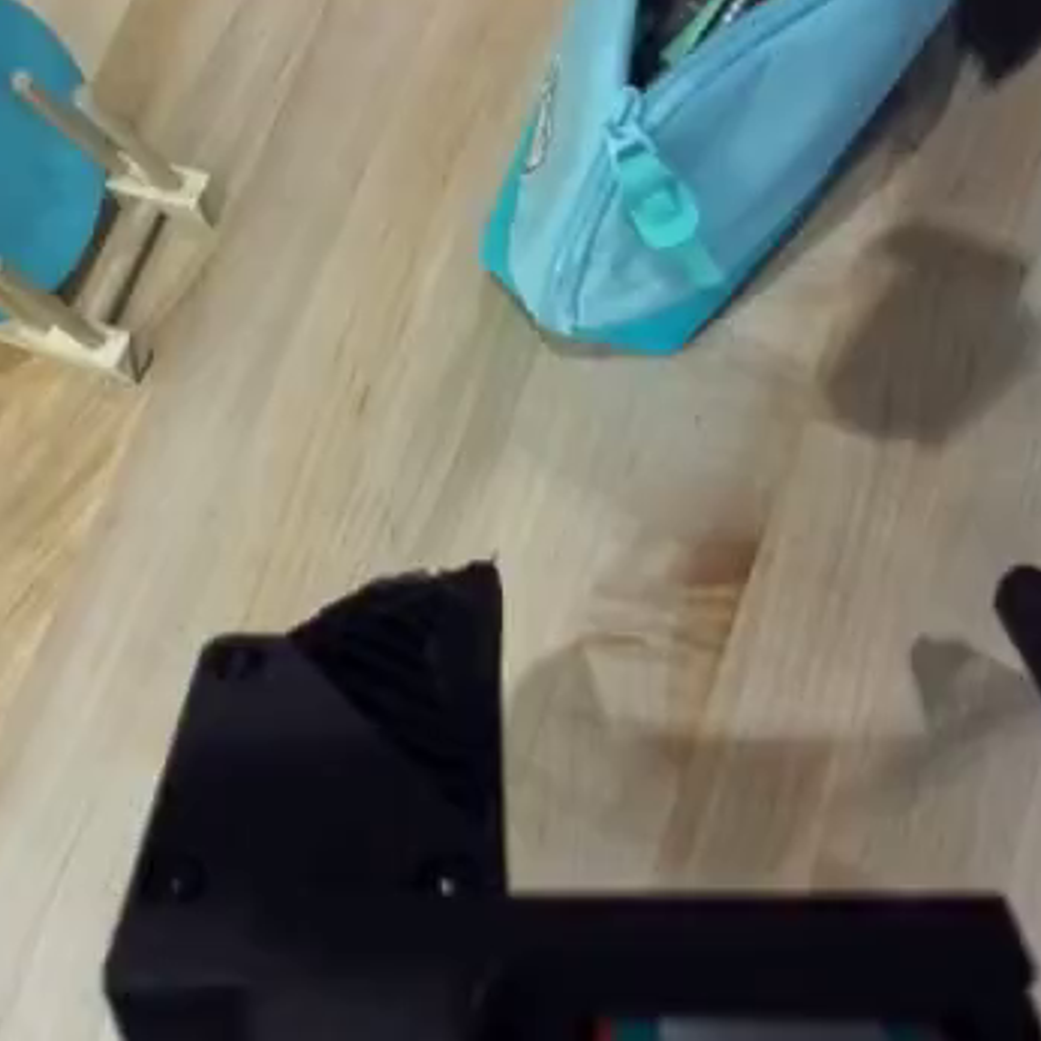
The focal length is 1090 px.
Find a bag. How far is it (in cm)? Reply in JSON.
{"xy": [666, 182], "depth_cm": 29.7}
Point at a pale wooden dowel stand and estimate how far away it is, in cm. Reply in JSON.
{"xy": [55, 329], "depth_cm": 39.9}
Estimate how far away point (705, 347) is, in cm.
36.2
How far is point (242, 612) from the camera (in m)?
0.376
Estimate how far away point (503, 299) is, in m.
0.385
